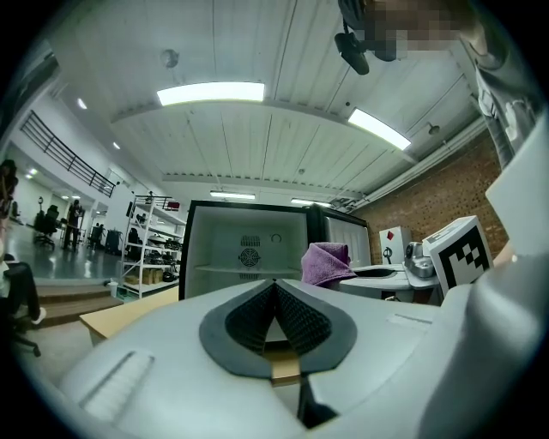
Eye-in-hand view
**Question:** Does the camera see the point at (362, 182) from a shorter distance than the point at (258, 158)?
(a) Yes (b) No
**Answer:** b

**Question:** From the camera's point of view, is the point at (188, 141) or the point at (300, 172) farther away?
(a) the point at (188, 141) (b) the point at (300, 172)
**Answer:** b

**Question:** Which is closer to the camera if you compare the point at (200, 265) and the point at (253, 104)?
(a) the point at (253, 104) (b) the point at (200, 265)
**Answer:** b

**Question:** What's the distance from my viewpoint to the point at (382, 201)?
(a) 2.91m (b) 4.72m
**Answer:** a

